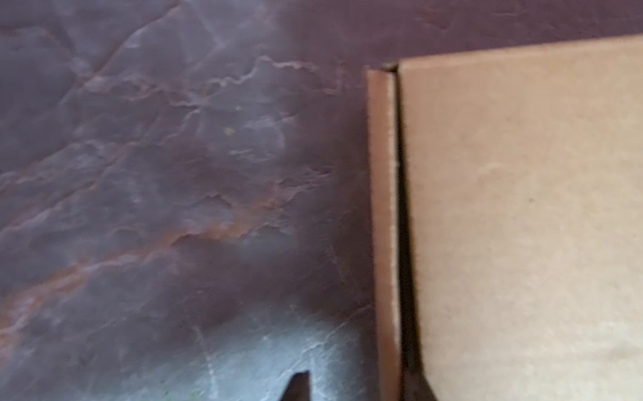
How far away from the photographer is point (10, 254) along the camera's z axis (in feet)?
0.357

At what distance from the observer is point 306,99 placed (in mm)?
122

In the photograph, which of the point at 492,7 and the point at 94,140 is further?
the point at 492,7

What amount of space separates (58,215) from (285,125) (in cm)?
6.6

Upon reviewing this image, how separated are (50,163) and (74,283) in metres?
0.031

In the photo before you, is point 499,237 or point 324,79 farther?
point 324,79

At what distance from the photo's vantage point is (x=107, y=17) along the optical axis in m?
0.110

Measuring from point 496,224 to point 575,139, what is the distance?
0.102 ft

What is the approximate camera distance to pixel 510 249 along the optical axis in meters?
0.101

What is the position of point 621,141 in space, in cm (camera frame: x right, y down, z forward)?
(8.3, -1.5, 9.7)

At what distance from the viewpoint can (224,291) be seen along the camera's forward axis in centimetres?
12.0

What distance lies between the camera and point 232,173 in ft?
0.390

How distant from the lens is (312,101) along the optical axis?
0.402 feet

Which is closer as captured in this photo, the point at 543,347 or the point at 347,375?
the point at 543,347

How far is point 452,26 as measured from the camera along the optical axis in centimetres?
13.2

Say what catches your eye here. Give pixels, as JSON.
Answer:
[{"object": "narrow cardboard side strip", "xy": [385, 250]}]

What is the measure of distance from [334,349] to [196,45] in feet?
0.325

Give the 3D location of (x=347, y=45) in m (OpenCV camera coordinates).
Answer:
(0.009, -0.049, 0.124)
